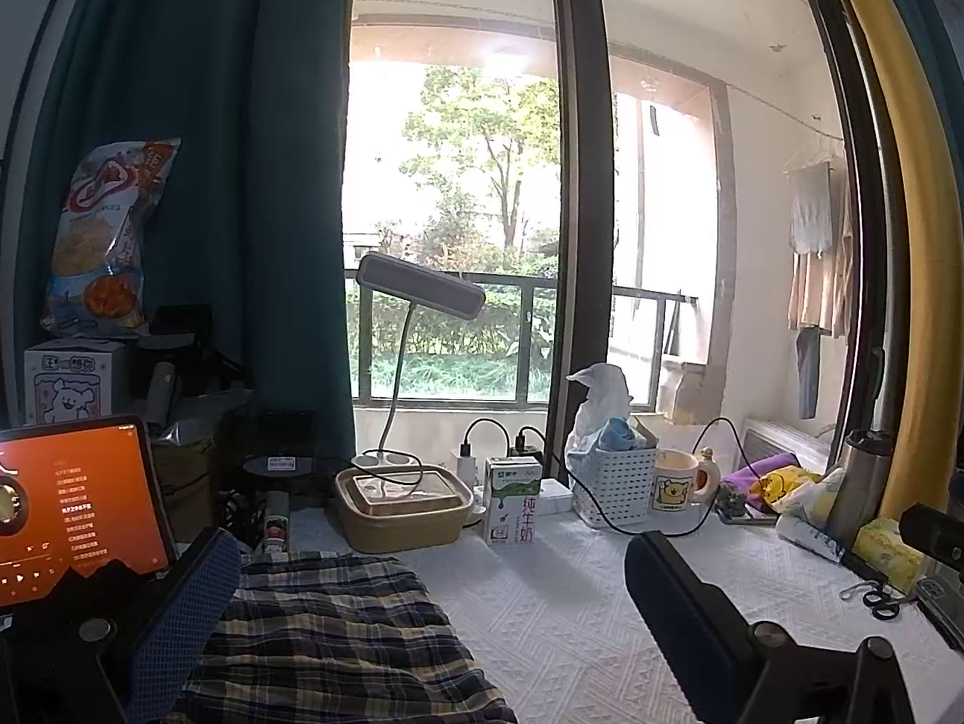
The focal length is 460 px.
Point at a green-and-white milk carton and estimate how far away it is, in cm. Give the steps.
Pixel: (512, 503)
Edge pixels: (487, 499), (537, 502)
Apparent size = sqrt((537 - 487)^2 + (502 - 499)^2) = 50 px
True size ≈ 6.2 cm
Depth = focal length * true size / apparent size = 460 * 6.2 / 50 = 57.0 cm
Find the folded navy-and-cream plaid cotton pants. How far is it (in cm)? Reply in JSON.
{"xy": [333, 678], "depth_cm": 26.8}
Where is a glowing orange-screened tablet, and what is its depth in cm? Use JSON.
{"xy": [57, 514], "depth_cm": 32.4}
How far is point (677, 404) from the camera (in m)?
2.161
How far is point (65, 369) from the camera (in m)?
0.395
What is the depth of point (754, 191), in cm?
174.5
